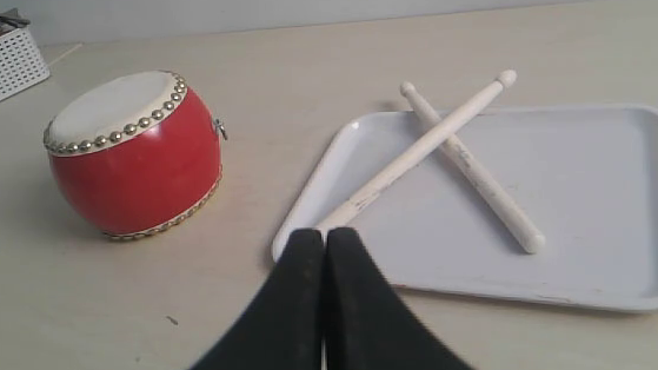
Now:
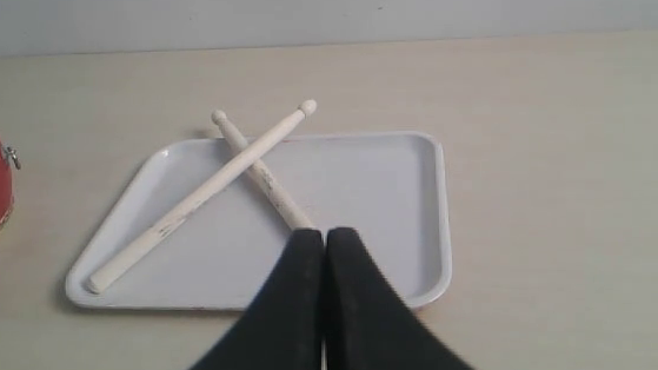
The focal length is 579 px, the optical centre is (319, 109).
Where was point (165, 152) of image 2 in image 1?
[355, 125]
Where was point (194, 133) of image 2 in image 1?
[382, 105]
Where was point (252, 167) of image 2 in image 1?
[446, 143]
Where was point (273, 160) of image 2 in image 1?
[469, 135]
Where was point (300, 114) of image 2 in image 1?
[498, 86]
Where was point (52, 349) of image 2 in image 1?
hidden
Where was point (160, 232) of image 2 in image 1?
[356, 206]
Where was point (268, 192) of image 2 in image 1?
[466, 170]
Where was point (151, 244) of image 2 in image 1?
[348, 217]
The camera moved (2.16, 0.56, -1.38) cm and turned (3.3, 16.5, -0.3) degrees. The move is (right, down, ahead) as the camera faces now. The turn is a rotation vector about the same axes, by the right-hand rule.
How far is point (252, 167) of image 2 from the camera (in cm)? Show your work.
In image 1: (446, 143)
Lens distortion: small
Corrected for the turn = (446, 143) rotated by (-3.3, -16.5, 0.3) degrees = (277, 176)
Disparity in x = 277 - 252 = 25 px
Pixels from centre = 277 - 319 = -42 px
Depth = (focal length * move right - pixels from centre * move ahead) / disparity = (579 * 2.16 - (-42) * (-1.38)) / 25 = (1250.64 - 57.96) / 25 = 1192.68 / 25 = 47.7 cm
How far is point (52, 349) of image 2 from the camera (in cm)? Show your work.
In image 1: hidden, so can't triangulate
Estimated depth: about 36.6 cm
